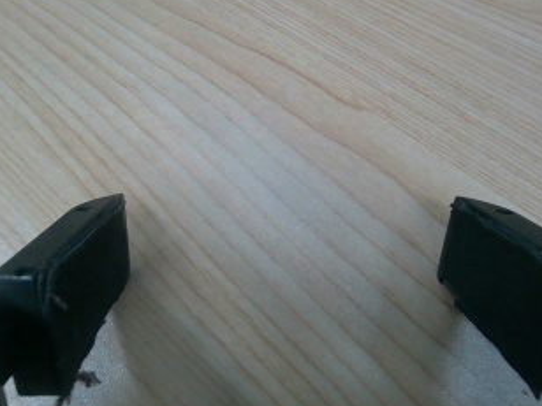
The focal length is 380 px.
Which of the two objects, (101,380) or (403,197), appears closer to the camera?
(101,380)

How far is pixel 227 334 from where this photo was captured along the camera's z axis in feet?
0.324

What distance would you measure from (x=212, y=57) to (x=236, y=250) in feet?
0.243

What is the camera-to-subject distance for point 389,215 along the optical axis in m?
0.115

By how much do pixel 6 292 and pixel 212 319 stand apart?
0.173 ft

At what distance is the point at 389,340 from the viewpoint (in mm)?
101

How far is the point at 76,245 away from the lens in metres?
0.068

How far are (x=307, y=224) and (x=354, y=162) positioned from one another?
26 mm

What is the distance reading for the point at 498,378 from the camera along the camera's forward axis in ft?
0.324

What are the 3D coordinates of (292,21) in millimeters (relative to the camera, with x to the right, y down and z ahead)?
(8, -70, 148)

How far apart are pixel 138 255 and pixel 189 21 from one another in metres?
0.094

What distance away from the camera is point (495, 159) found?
0.124 metres

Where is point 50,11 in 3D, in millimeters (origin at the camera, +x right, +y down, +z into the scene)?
(-88, -77, 146)

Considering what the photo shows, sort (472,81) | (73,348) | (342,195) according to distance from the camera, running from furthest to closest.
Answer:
1. (472,81)
2. (342,195)
3. (73,348)

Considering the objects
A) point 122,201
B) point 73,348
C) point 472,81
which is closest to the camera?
point 73,348

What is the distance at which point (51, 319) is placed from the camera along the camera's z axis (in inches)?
2.37

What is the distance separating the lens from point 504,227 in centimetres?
7.7

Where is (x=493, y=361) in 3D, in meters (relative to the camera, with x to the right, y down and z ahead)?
(0.056, 0.040, 0.100)

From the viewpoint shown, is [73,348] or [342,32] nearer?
[73,348]

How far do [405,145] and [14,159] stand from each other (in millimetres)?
125

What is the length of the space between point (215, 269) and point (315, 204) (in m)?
0.035

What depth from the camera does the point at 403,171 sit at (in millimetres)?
121

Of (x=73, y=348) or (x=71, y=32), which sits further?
(x=71, y=32)
